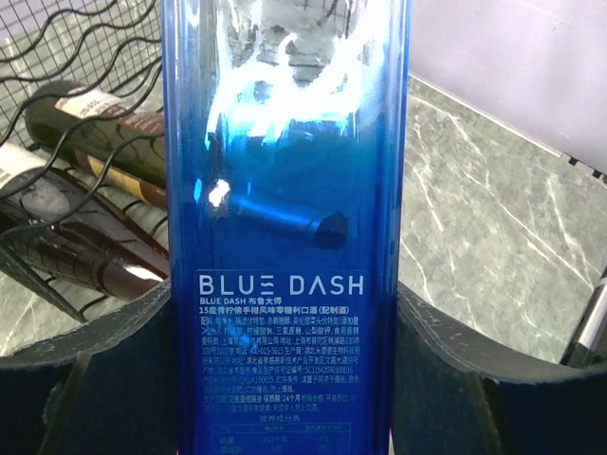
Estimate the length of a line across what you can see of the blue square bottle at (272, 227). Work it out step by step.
Real span ≈ 5.6 cm
Endpoints: (170, 227), (398, 227)
Span in the image = 398 − 170 = 228 px
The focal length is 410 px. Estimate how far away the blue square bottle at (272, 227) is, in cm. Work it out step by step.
Depth = focal length × real span / span in the image = 410 × 5.6 / 228 = 10.1 cm
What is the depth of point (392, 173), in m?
0.100
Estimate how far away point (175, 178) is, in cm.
9.7
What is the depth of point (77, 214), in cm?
28.9
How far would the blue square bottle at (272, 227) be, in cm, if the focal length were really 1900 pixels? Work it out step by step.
Depth = focal length × real span / span in the image = 1900 × 5.6 / 228 = 46.7 cm
